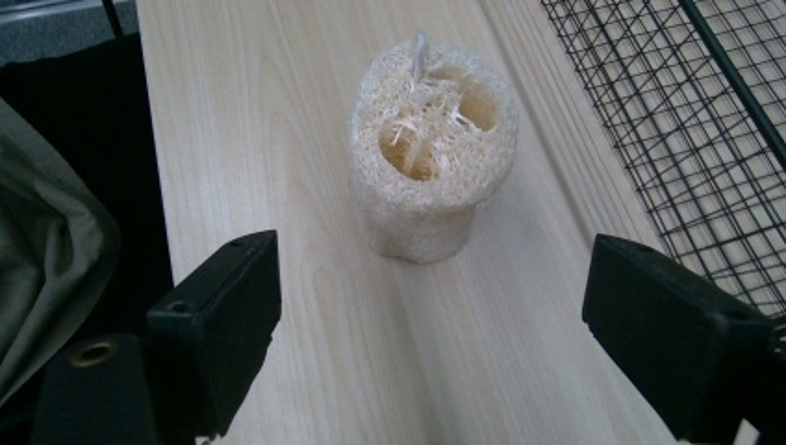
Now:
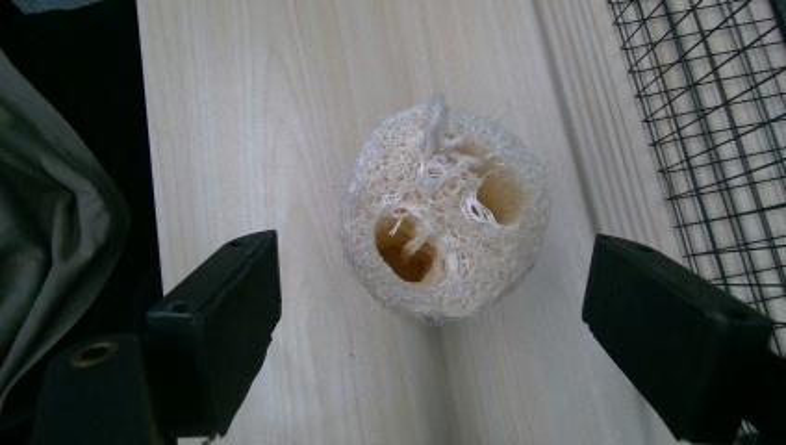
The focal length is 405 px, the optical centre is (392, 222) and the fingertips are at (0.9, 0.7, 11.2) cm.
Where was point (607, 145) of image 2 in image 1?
[558, 110]
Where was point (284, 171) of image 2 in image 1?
[282, 153]
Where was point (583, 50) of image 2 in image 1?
[526, 40]
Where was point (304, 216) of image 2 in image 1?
[303, 188]
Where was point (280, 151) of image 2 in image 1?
[277, 136]
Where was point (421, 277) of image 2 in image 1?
[421, 178]
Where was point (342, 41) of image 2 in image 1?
[324, 46]
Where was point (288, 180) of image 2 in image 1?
[286, 160]
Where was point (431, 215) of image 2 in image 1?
[423, 124]
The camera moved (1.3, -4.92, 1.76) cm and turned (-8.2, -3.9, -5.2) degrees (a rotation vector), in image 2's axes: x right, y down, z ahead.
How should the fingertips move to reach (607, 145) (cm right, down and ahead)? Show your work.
In image 1: (558, 110)
Lens distortion: small
Without the rotation = (558, 110) rotated by (8.2, 3.9, 5.2) degrees = (614, 58)
Shift in y = 58 - 145 = -87 px
Pixels from centre = 58 - 222 = -164 px
Depth = (focal length × move down - pixels from centre × move ahead) / shift = (405 × (-4.92) - (-164) × 1.76) / (-87) = (-1992.6 - (-288.64)) / (-87) = -1703.96 / (-87) = 19.6 cm
Right of the camera = (x - centre x) × depth / focal length = (607 - 392) × 19.6 / 405 = 10.4 cm
Down from the camera = (y - centre y) × depth / focal length = (145 - 222) × 19.6 / 405 = -3.7 cm
From the fingertips = (right, down, depth) - fingertips = (10.4, -3.7, 19.6) - (0.9, 0.7, 11.2) = (9.5, -4.4, 8.4) cm
Is that point where the fingertips would close? no
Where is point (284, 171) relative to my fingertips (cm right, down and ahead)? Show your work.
In image 1: (282, 153)
Lens distortion: small
Without the rotation = (282, 153) rotated by (8.2, 3.9, 5.2) degrees = (317, 84)
Shift in y = 84 - 171 = -87 px
Pixels from centre = 84 - 222 = -138 px
Depth = (focal length × move down - pixels from centre × move ahead) / shift = (405 × (-4.92) - (-138) × 1.76) / (-87) = (-1992.6 - (-242.88)) / (-87) = -1749.72 / (-87) = 20.1 cm
Right of the camera = (x - centre x) × depth / focal length = (284 - 392) × 20.1 / 405 = -5.4 cm
Down from the camera = (y - centre y) × depth / focal length = (171 - 222) × 20.1 / 405 = -2.5 cm
From the fingertips = (right, down, depth) - fingertips = (-5.4, -2.5, 20.1) - (0.9, 0.7, 11.2) = (-6.3, -3.2, 8.9) cm
Is that point where the fingertips would close? no
